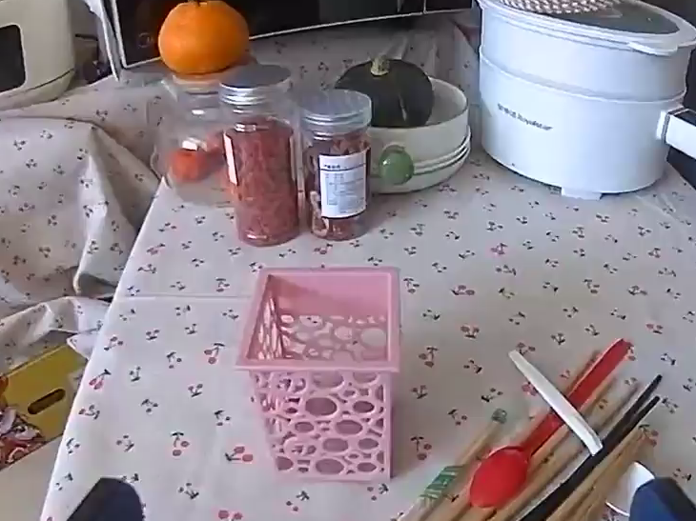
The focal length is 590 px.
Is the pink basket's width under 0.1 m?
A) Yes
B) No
A
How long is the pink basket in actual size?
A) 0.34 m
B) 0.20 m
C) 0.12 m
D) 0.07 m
C
